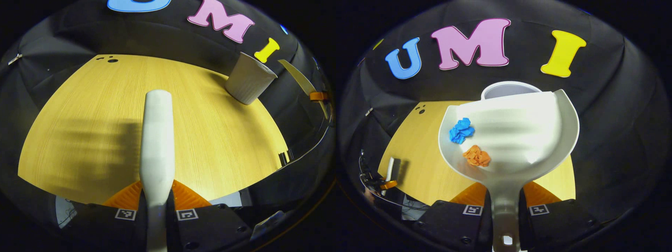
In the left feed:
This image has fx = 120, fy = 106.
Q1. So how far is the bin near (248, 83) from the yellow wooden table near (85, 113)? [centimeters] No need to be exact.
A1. Roughly 62 cm.

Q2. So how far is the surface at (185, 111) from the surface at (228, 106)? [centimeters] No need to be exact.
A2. Roughly 24 cm.

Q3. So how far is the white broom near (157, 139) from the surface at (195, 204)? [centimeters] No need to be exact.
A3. Roughly 8 cm.

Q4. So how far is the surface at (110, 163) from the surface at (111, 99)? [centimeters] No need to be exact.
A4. Roughly 21 cm.

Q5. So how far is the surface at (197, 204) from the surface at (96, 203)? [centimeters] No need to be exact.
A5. Roughly 18 cm.

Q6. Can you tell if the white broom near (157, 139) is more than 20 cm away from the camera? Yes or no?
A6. No.

